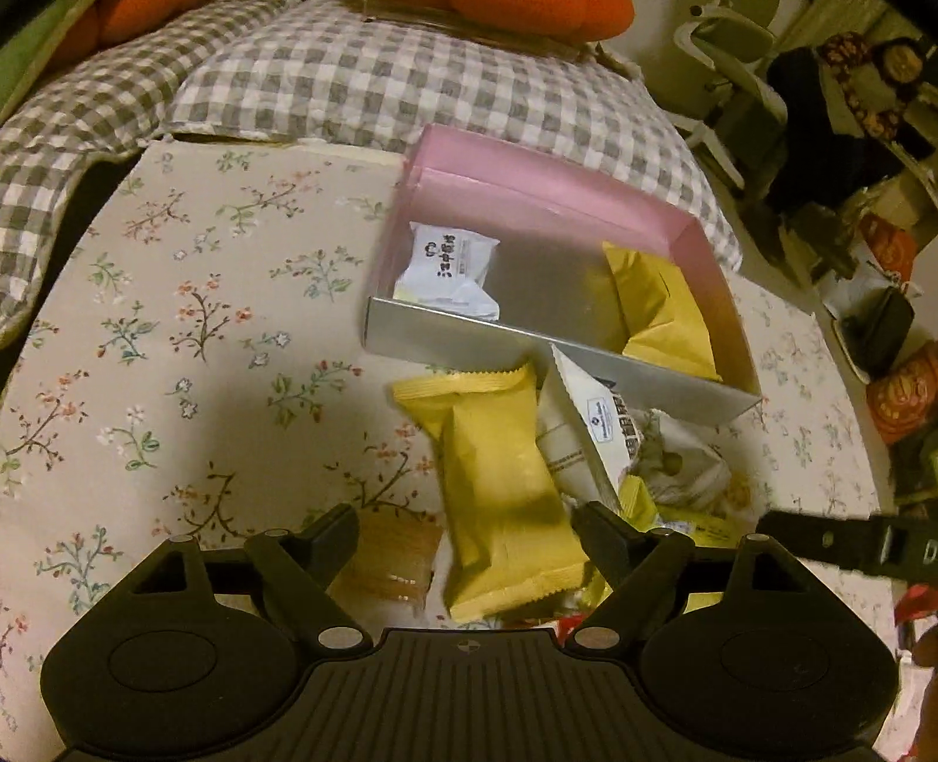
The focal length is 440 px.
Operator: if the fingers only open to 85 mm, is the white packet @ (x=587, y=435) narrow enough for them?
1. Yes
2. No
Robot: 1.
Operator: Does the yellow packet @ (x=516, y=546) lie closer to the camera than the pink box @ (x=551, y=213), or farther from it?
1. farther
2. closer
Robot: 2.
Operator: Direction in the image for moving the pink box @ (x=551, y=213) to the yellow packet @ (x=516, y=546)? Choose up or down.
1. up
2. down
Robot: 2.
Operator: To get the white packet @ (x=587, y=435) onto the pink box @ (x=551, y=213), is the required image direction down or up?
1. up
2. down
Robot: 1.
Operator: Would you say the white packet @ (x=587, y=435) is farther from the viewer than the pink box @ (x=551, y=213), or closer to the viewer?
1. farther
2. closer
Robot: 2.
